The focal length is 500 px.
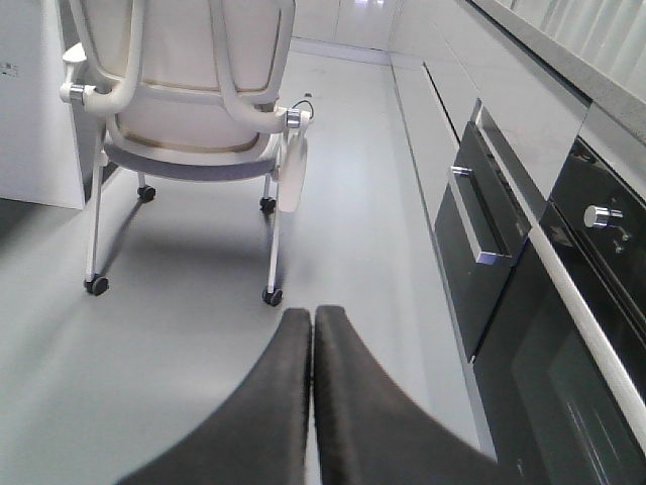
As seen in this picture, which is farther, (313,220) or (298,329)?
(313,220)

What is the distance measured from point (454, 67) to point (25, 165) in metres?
1.48

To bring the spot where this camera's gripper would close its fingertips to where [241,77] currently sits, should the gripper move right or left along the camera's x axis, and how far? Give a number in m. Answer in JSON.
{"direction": "left", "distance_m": 0.150}

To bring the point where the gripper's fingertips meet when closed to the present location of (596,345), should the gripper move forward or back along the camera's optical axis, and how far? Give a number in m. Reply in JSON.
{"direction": "forward", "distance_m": 0.538}

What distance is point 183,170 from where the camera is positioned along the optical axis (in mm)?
1210

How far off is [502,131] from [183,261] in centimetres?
98.6

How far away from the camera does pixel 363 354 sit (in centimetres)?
9.4

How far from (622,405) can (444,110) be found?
1.41 meters

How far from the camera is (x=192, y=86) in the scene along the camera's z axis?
41.79 inches

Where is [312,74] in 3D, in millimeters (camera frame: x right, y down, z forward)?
(5, -992, 3377)

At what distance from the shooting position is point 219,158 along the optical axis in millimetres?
1188

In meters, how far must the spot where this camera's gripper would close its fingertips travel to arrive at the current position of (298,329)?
0.02

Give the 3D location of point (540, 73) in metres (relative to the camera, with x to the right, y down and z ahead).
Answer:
(0.456, -0.294, 1.001)

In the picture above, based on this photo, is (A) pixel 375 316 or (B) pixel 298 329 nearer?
(B) pixel 298 329

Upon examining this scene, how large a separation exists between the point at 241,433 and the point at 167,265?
1529 mm

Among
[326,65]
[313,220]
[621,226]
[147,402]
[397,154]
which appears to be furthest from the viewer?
[326,65]

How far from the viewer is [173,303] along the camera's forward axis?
1397 mm

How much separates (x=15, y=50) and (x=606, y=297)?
1566 mm

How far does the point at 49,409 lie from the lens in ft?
3.55

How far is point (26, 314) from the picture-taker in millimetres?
1298

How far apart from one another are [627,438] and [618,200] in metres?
0.30

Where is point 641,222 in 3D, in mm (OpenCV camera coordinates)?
(415, 2, 632)

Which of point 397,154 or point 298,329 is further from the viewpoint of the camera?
point 397,154

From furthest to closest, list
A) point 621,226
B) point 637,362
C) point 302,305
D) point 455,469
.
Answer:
1. point 302,305
2. point 621,226
3. point 637,362
4. point 455,469

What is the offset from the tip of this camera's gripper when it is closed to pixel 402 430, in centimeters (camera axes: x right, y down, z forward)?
(1.2, -0.1, -5.1)

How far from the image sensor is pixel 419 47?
8.381ft

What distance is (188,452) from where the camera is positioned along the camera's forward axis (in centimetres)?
6.3
